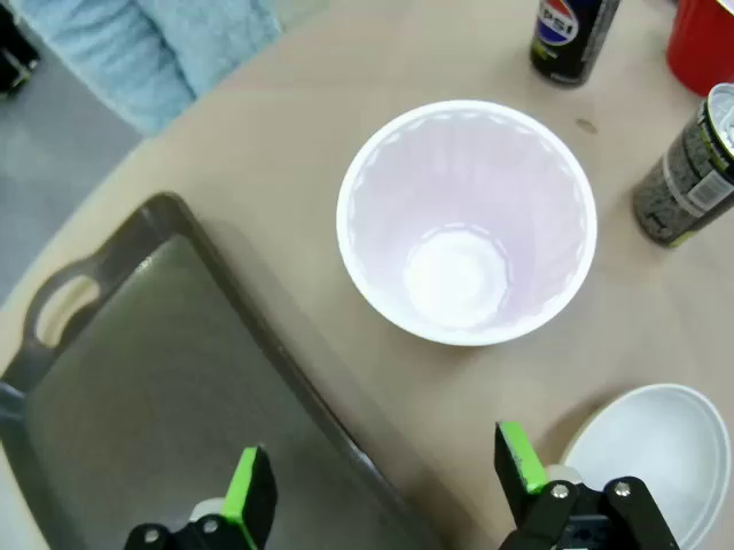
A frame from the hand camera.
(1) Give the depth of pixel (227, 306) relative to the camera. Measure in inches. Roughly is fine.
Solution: About 9 in.
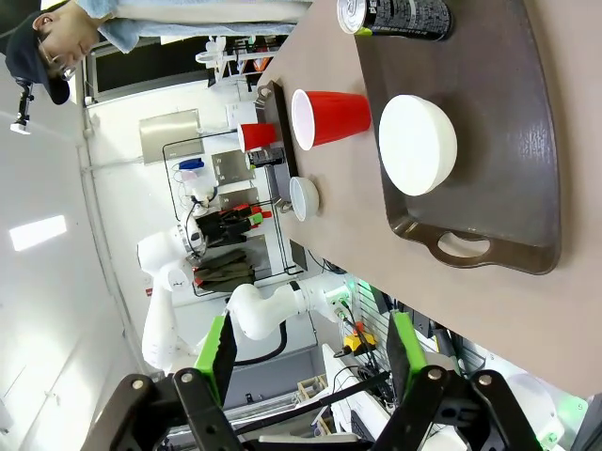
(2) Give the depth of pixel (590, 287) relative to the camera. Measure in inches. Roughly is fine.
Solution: About 9 in.
